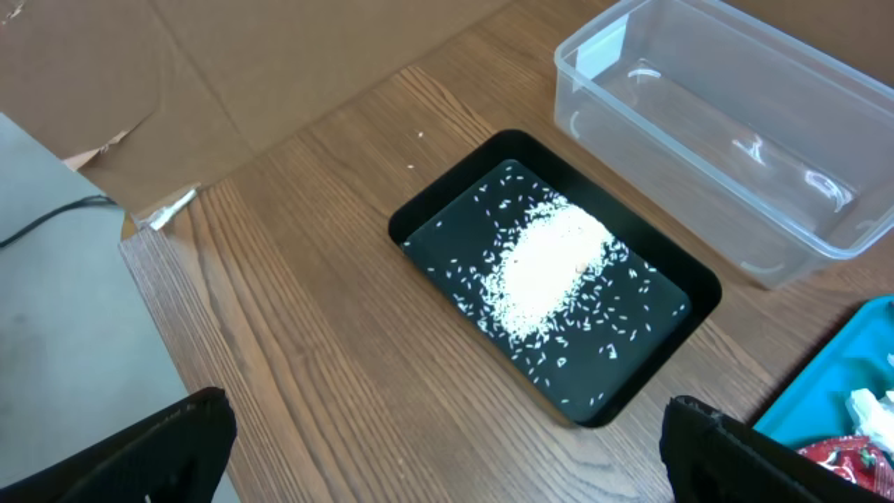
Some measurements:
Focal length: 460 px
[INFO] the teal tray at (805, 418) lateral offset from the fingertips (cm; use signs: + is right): 29.5
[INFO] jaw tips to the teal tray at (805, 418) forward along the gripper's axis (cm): 20.3
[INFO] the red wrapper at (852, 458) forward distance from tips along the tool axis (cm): 16.7
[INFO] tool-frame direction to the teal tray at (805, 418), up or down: down
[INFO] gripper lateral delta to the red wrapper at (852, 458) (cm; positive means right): 30.6
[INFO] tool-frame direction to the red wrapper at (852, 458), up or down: down
